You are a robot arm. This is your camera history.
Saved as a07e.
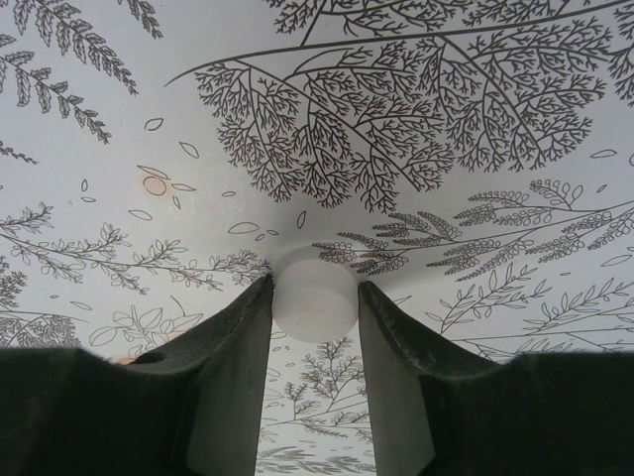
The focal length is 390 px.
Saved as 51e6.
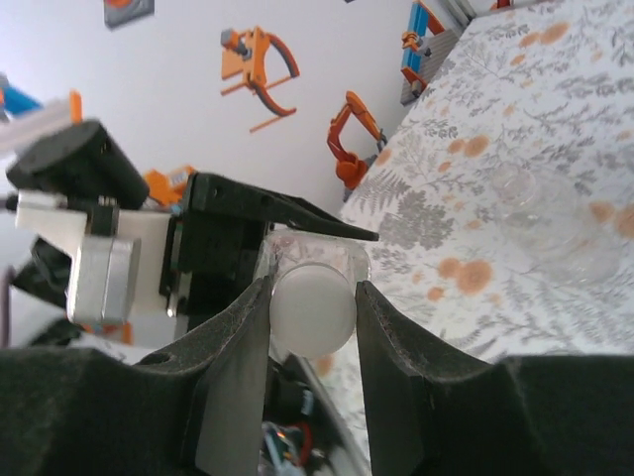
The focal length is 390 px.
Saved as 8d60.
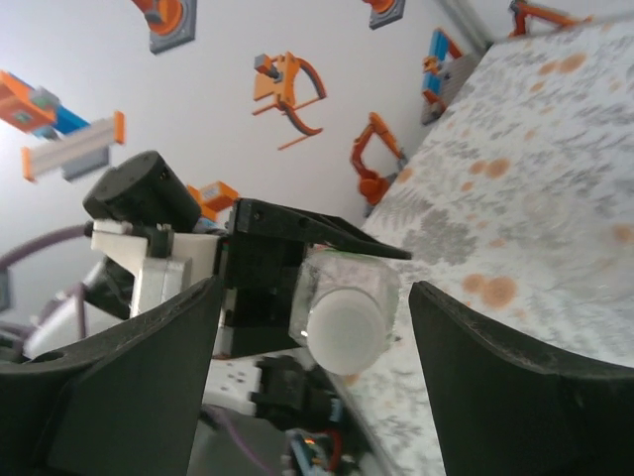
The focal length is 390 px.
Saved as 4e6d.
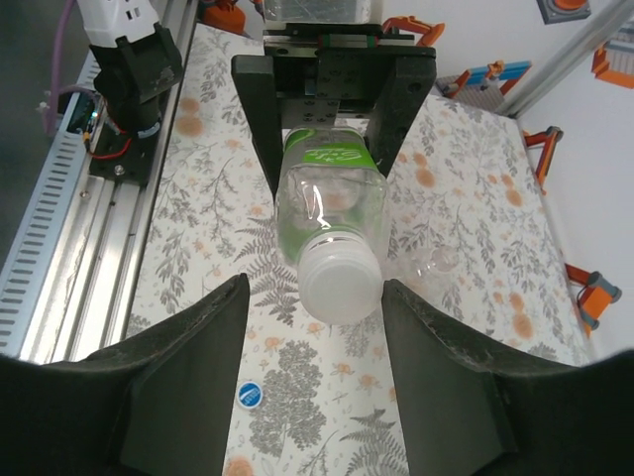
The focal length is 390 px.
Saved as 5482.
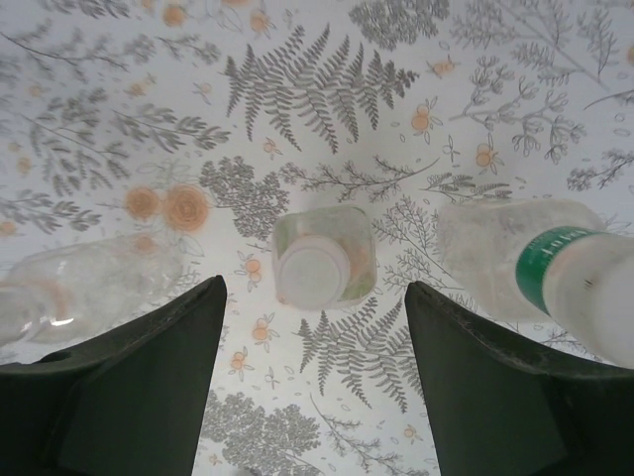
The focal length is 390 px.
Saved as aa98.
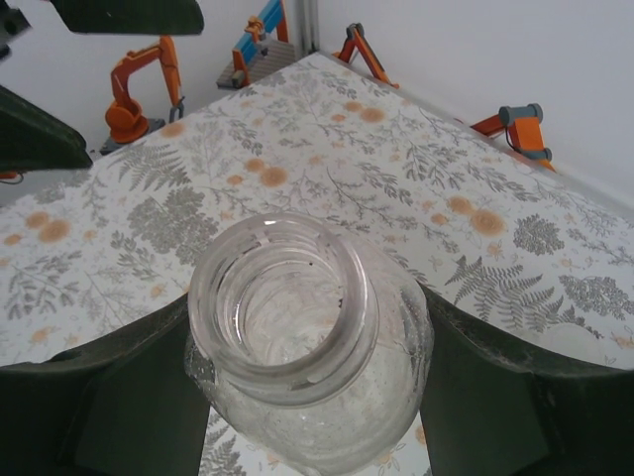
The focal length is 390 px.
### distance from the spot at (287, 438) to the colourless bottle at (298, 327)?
2.7 centimeters.

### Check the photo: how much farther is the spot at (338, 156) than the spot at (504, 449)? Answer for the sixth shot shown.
51.1 centimeters.

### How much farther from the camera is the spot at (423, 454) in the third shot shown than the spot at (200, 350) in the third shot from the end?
37.6 centimeters.

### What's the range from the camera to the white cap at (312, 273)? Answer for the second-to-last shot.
17.2 centimeters.

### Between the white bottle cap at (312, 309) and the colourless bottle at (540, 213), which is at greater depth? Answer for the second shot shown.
The colourless bottle.

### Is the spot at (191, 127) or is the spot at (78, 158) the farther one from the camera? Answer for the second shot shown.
The spot at (191, 127).

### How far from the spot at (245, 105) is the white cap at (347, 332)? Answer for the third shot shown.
66.6 centimeters.

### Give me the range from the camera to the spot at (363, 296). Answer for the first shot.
12.7 centimeters.

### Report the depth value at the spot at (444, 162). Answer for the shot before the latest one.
31.2 centimeters.

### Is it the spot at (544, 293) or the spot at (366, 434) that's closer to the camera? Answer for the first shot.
The spot at (544, 293).

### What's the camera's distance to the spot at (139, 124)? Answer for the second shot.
67.3 centimeters.

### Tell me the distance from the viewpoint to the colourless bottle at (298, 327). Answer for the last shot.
10.5 centimeters.

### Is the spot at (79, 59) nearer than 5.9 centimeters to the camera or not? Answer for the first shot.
No.

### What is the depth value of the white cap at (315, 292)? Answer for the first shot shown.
13.5 centimeters.

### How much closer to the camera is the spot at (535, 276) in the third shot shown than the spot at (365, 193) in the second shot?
28.2 centimeters.

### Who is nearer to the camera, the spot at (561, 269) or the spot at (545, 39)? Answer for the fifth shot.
The spot at (561, 269).

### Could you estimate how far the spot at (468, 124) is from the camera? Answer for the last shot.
63.7 centimeters.

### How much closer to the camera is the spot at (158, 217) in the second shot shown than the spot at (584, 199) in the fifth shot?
7.2 centimeters.

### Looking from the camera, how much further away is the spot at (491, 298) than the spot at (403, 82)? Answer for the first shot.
4.5 centimeters.

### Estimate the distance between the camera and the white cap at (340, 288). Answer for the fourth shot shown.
14.7 centimeters.

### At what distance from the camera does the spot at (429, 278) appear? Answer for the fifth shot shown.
32.3 centimeters.

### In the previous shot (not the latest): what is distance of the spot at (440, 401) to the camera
10.8 centimeters.

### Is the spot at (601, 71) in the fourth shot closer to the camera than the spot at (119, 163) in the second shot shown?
No.

